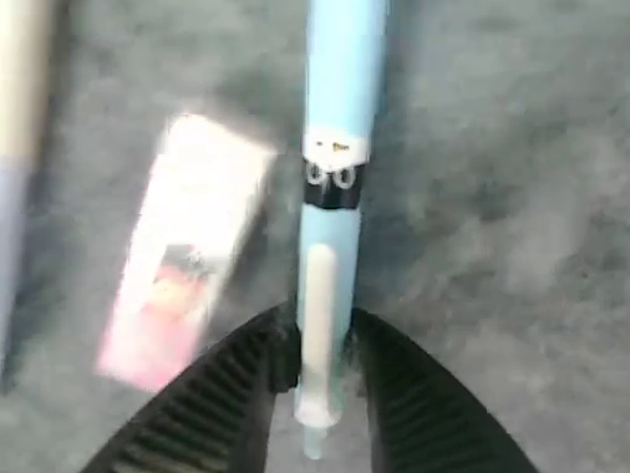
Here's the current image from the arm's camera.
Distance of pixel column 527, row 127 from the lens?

10.0 cm

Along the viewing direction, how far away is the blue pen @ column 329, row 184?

9.5 cm

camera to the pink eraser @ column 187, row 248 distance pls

10.6 cm

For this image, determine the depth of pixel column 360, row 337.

11.6 cm

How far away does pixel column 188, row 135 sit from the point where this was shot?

9.7 cm

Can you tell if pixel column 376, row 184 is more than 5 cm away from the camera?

yes

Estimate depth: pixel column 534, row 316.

11.8 cm

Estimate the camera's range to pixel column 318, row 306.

11.0 cm

